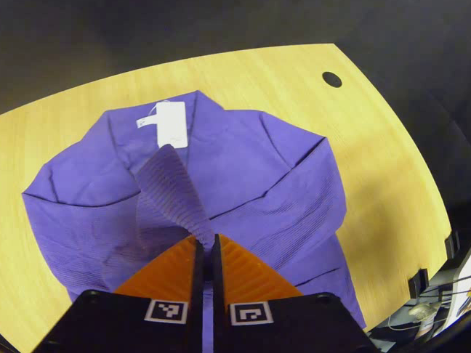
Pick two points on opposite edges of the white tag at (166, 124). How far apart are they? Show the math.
Real size ≈ 8.5 cm
Endpoints: (137, 124), (185, 124)
Size in pixels = 185 − 137 = 48 px
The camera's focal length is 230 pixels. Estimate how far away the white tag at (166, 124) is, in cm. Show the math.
Depth = focal length × real size / size in pixels = 230 × 8.5 / 48 = 40.7 cm
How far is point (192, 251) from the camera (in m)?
0.12
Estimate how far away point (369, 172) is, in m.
0.36
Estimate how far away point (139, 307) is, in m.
0.06
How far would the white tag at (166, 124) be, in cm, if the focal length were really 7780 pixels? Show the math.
Depth = focal length × real size / size in pixels = 7780 × 8.5 / 48 = 1377.7 cm
